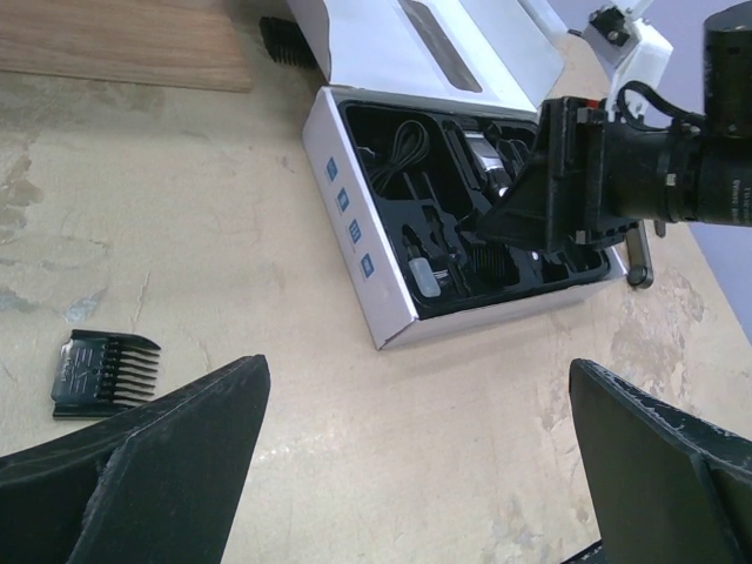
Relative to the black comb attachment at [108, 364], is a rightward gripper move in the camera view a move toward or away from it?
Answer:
Away from
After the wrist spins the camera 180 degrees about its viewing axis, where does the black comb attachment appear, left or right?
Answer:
Right
